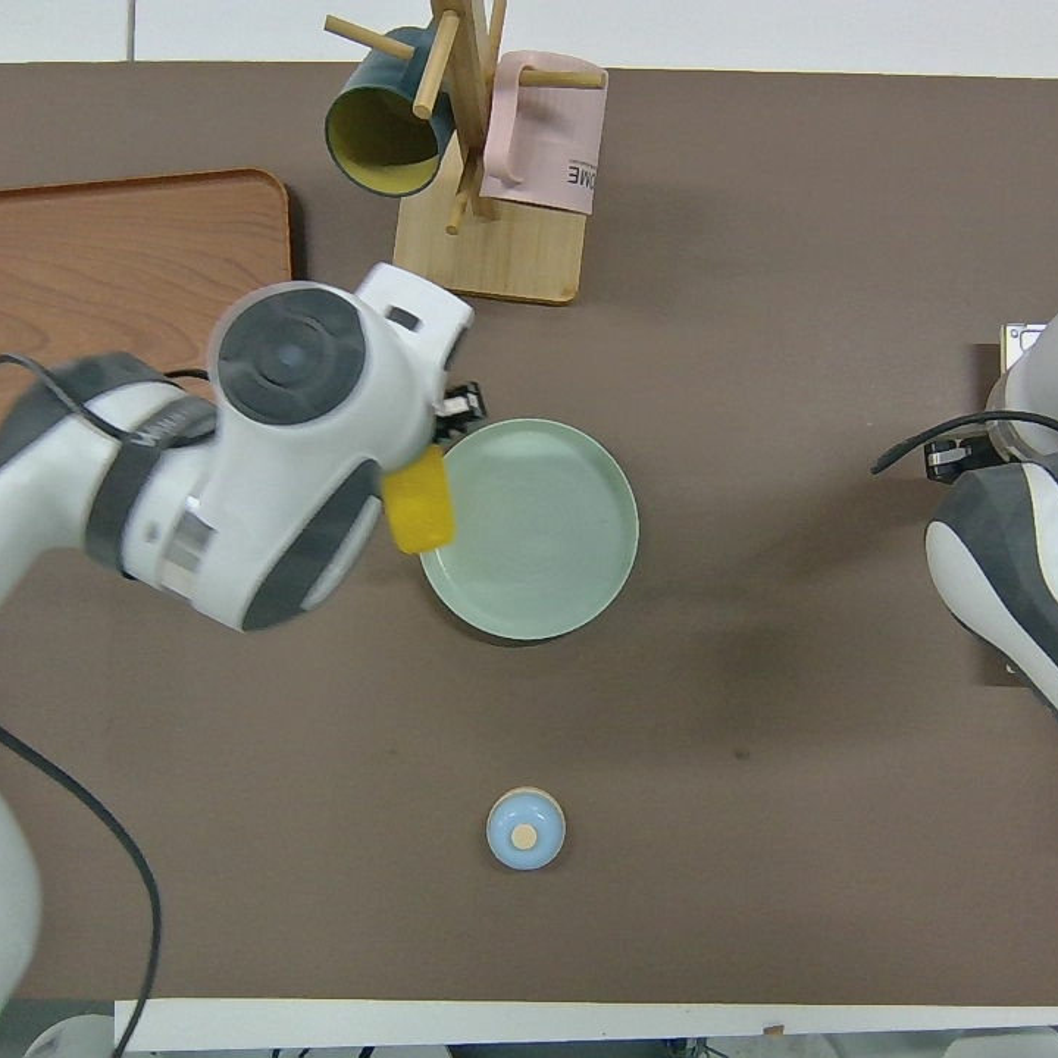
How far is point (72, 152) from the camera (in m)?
0.878
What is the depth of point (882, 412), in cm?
86.2
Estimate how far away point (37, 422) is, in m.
0.476
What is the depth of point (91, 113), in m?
0.881
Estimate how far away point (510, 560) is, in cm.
84.6
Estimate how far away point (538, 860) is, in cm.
81.2
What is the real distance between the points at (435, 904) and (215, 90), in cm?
72.2
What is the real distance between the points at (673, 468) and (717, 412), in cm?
6.3
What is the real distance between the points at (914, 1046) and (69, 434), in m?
1.009
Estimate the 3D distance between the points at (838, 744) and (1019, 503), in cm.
36.5
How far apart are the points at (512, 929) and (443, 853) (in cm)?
8.3
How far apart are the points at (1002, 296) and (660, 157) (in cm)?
32.2
